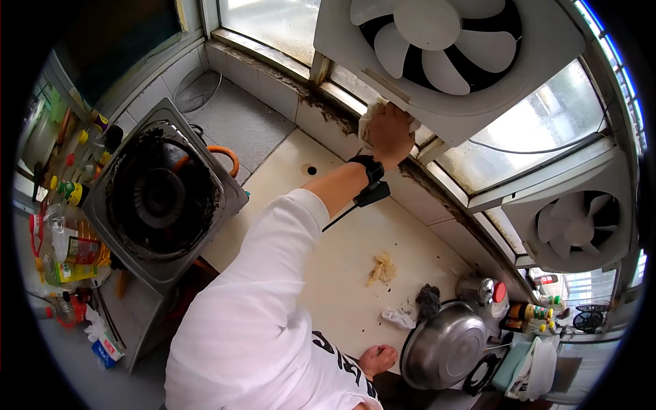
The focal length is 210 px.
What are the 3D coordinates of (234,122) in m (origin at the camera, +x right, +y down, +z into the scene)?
(-0.296, -0.235, 0.545)

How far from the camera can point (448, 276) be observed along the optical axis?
586 millimetres

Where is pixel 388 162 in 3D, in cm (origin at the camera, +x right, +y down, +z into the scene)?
(10.5, -7.3, 37.9)

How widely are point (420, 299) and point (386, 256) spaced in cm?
18.2

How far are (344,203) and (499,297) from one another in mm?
646

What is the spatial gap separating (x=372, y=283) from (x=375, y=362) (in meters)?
0.235

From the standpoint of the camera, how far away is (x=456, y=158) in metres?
0.418

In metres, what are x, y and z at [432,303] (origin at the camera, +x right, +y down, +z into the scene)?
(0.289, 0.295, 0.508)

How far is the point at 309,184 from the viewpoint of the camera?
0.310 meters

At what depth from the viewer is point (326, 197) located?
32.0cm

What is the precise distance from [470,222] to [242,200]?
56.5 cm

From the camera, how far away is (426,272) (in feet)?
1.857

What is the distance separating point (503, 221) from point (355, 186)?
1.536 feet

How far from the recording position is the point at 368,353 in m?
0.458

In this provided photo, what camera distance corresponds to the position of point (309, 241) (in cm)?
25.7

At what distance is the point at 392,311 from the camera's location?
0.501 metres

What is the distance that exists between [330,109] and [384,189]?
22.9 cm

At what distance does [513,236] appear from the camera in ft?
1.532
